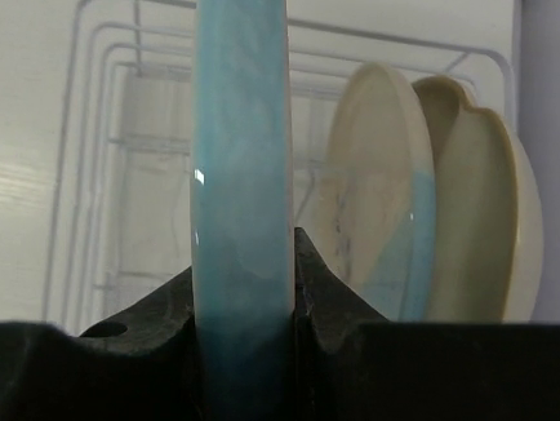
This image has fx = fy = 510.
Pixel [140, 176] or pixel [241, 203], which one's closer?
1: pixel [140, 176]
2: pixel [241, 203]
=> 2
Pixel [534, 265] or pixel [53, 218], which one's closer?
1: pixel [534, 265]
2: pixel [53, 218]
=> 1
Pixel [511, 284] or pixel [540, 313], which one's closer?
1: pixel [511, 284]
2: pixel [540, 313]
=> 1
Less than 20 cm from the camera: is that where pixel [127, 56] is?
1: Yes
2: No
=> 2
